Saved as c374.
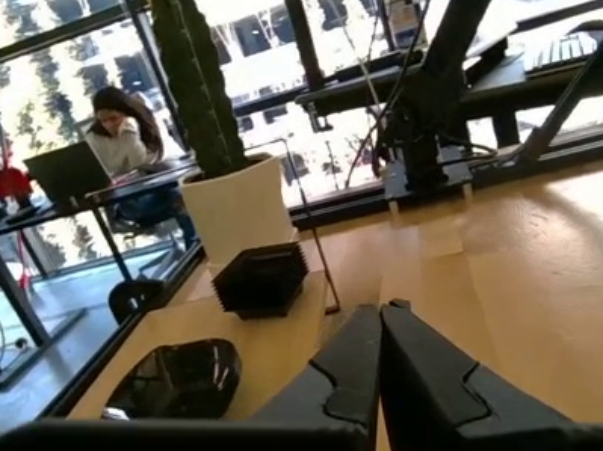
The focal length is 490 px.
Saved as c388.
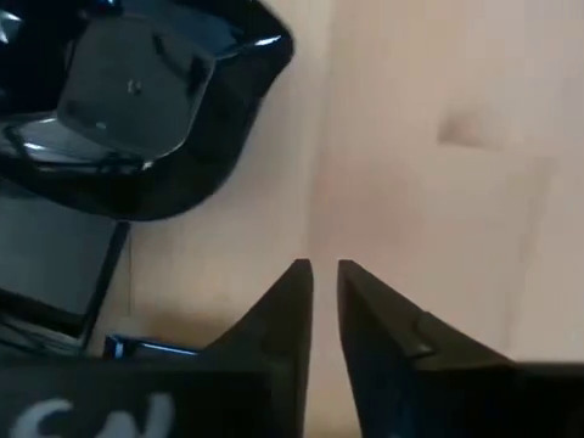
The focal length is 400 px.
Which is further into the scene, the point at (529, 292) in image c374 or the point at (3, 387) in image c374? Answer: The point at (3, 387) in image c374
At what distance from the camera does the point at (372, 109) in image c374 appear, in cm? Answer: 123.6 cm
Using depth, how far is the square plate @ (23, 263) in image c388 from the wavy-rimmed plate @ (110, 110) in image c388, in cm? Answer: 6.9 cm
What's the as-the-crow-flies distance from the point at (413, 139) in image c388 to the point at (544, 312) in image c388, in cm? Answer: 9.4 cm
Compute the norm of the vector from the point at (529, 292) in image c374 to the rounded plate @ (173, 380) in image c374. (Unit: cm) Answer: 30.6 cm
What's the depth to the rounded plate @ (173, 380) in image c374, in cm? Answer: 34.0 cm
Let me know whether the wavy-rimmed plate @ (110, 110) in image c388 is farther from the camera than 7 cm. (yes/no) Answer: Yes
